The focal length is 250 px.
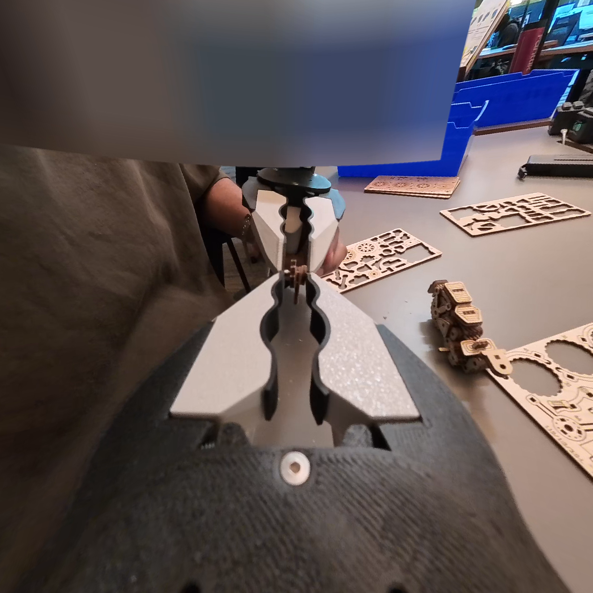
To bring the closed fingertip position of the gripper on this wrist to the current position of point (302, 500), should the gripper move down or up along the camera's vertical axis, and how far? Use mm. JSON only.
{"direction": "down", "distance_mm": 52}

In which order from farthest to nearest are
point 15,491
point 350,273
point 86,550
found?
point 350,273 > point 15,491 > point 86,550

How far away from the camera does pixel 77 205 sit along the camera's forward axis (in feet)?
0.554

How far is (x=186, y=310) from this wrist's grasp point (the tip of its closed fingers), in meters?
0.180

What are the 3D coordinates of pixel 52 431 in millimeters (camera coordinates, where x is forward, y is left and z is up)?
(143, 140, -77)

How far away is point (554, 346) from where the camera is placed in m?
0.216

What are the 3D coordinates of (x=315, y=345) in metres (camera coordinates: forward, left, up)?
(0.256, -0.020, -0.050)

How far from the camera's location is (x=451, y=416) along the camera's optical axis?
0.064 metres

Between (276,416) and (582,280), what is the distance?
1.136 ft

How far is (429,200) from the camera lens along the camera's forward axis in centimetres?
46.2

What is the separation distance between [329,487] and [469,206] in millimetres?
501

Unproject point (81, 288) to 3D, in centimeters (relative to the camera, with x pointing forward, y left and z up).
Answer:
(16.4, 14.1, 0.5)

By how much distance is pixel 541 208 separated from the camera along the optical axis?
379 mm

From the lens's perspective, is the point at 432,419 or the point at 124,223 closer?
the point at 432,419

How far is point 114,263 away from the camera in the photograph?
0.190m

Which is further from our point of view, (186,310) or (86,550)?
(186,310)

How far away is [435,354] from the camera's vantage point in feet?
0.747

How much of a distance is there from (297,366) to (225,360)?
0.170m

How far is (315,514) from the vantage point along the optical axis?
0.044 m

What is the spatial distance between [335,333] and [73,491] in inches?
7.14

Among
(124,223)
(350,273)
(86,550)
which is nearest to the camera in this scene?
(86,550)

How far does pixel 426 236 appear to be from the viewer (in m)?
0.374

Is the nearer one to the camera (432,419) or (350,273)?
(432,419)

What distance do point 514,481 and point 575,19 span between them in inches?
237.76

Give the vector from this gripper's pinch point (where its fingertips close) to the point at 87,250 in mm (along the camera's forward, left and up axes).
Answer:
(18, 144, 17)

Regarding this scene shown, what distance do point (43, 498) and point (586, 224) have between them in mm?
600

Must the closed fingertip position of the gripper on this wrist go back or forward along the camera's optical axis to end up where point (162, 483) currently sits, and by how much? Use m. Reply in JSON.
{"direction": "back", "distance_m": 0.105}
